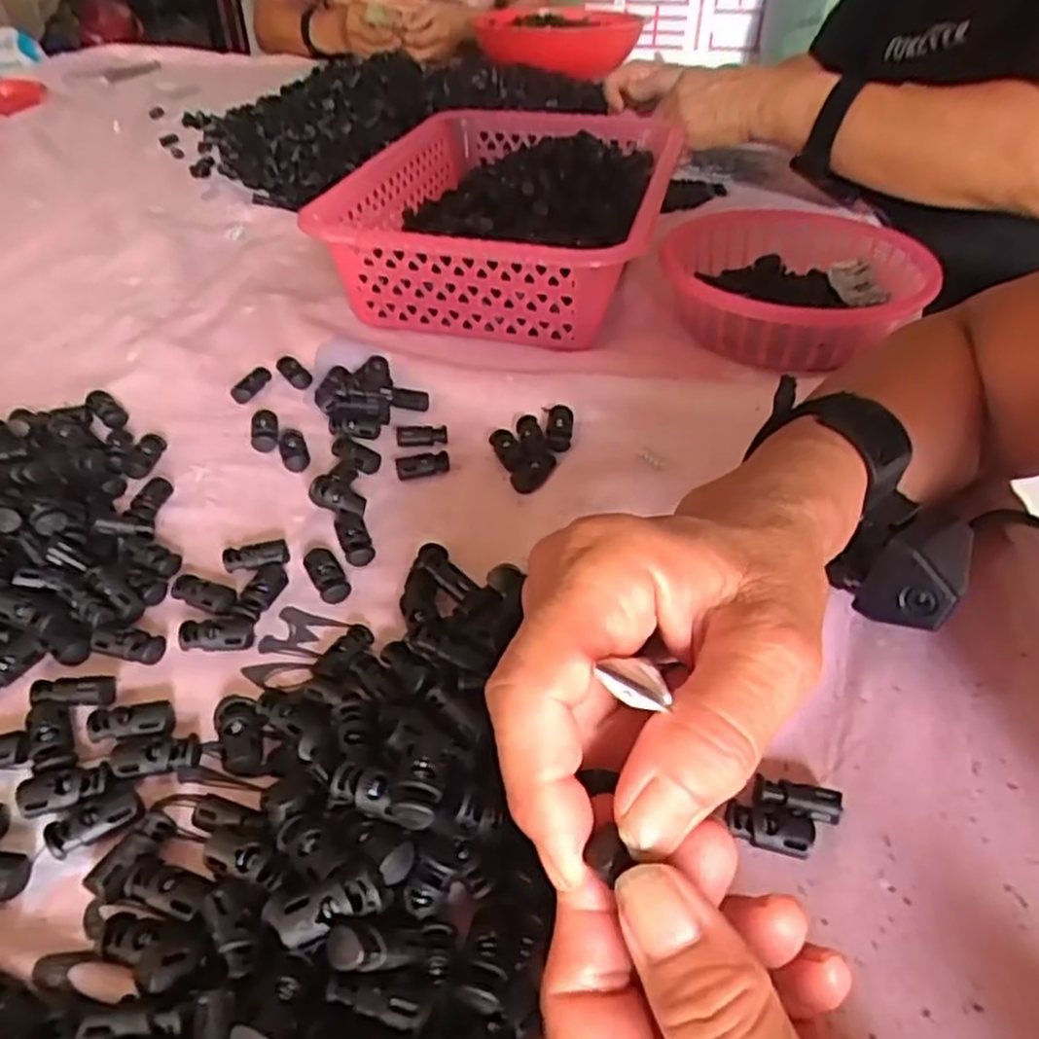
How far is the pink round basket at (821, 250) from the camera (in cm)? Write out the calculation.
Edges: (664, 277), (941, 277)
Physical span ≈ 19.3 cm
Span in the image = 941 - 664 = 277 px
Focal length ≈ 760 px
Depth = focal length · physical span / span in the image = 760 · 19.3 / 277 = 53.0 cm
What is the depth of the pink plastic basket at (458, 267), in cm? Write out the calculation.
Edges: (299, 224), (654, 231)
Physical span ≈ 27.2 cm
Span in the image = √((654 - 299)² + (231 - 224)²) = 355 px
Depth = focal length · physical span / span in the image = 760 · 27.2 / 355 = 58.2 cm
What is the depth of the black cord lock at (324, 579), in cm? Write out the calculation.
Edges: (312, 548), (342, 602)
Physical span ≈ 2.7 cm
Span in the image = √((342 - 312)² + (602 - 548)²) = 62 px
Depth = focal length · physical span / span in the image = 760 · 2.7 / 62 = 33.1 cm
